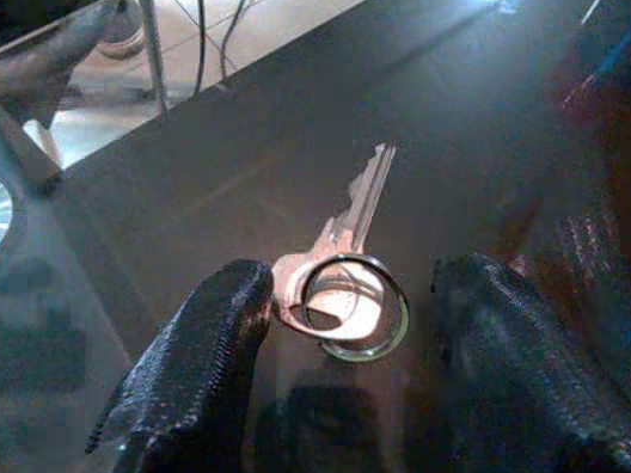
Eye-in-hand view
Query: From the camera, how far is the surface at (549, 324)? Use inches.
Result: 2.8 inches
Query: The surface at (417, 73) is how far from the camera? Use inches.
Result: 7.5 inches
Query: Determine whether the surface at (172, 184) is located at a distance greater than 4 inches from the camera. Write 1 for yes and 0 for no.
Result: 1
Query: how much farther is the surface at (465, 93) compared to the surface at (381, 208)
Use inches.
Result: 1.2 inches
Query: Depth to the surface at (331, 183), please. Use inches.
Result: 6.3 inches
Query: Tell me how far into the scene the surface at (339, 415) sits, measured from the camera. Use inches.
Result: 4.8 inches
